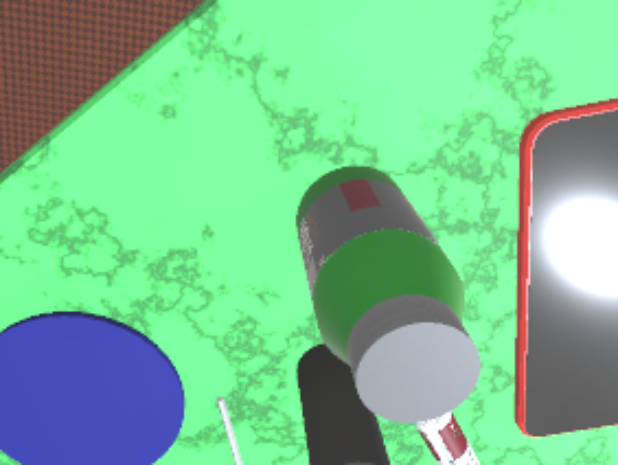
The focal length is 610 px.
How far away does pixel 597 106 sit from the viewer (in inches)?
8.70

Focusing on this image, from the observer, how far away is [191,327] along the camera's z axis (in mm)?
246

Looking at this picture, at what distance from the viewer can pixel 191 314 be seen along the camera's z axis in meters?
0.244

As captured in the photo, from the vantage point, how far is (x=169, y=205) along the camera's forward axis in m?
0.224

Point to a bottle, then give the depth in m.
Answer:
(386, 297), 0.154 m

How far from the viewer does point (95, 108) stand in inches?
8.15

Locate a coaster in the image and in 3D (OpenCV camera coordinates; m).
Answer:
(77,395), at (-0.101, 0.071, 0.249)

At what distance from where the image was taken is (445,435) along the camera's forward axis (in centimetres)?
26.2

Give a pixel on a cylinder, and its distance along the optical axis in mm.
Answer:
(340, 439), 204 mm

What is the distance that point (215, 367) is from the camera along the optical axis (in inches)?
10.06

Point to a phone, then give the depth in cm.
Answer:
[614, 253], 24.4 cm
